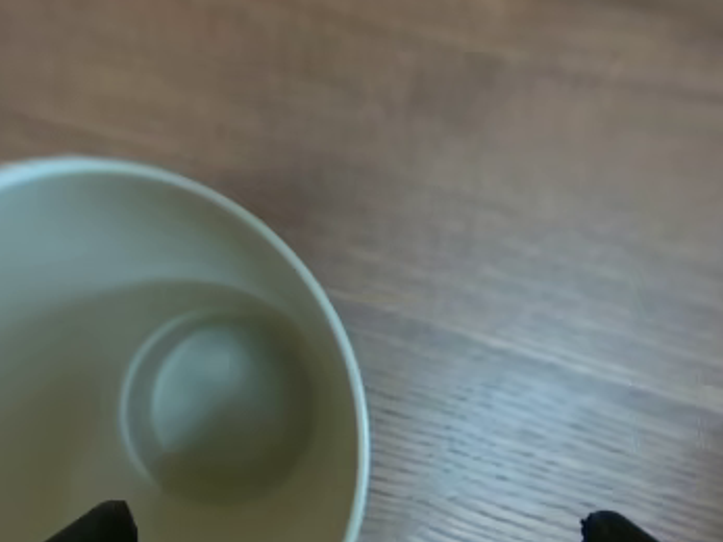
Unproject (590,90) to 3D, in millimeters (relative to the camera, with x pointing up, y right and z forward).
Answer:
(78, 99, 295)

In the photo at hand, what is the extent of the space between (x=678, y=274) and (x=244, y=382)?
185mm

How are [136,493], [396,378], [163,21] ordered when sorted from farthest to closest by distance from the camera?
[163,21] → [396,378] → [136,493]

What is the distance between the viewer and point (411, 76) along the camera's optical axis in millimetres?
295

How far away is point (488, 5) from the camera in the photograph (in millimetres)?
301

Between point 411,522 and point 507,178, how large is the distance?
0.481ft

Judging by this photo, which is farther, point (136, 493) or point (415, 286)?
point (415, 286)

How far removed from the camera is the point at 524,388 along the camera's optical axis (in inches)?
10.76

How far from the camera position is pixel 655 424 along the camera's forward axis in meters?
0.27

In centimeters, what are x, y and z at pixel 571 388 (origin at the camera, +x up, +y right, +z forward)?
(-4.8, 8.6, 27.4)

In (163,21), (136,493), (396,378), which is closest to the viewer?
(136,493)

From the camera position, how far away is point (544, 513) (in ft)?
0.87

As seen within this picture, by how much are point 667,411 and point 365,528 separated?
0.432 ft

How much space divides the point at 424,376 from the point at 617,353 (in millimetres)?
81

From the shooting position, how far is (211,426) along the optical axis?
0.27 metres

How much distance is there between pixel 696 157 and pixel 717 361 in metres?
0.09

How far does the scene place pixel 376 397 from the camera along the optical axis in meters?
0.27

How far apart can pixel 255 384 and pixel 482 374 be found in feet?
0.30

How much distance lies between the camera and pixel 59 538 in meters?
0.08

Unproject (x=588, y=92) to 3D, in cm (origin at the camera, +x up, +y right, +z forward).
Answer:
(7.7, 9.8, 29.5)

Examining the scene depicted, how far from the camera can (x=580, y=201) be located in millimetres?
287

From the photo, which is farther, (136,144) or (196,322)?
(136,144)

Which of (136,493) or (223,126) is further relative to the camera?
(223,126)
